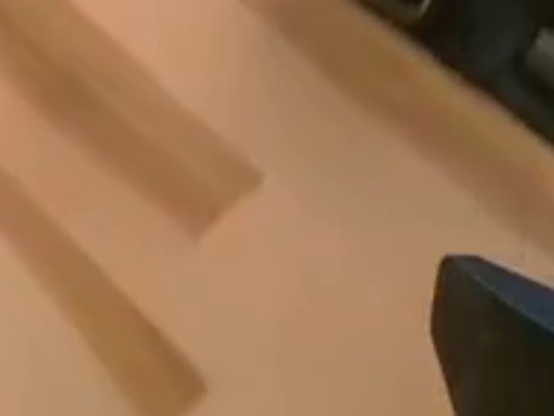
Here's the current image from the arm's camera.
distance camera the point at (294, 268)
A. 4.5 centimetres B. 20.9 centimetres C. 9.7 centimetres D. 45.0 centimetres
B
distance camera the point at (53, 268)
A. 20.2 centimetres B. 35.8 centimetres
A
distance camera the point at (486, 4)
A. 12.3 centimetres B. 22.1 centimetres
B
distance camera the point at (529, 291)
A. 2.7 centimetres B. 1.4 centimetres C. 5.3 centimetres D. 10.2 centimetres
D
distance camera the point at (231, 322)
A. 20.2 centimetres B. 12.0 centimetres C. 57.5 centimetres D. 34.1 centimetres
A
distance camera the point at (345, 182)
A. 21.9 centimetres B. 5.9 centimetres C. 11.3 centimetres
A
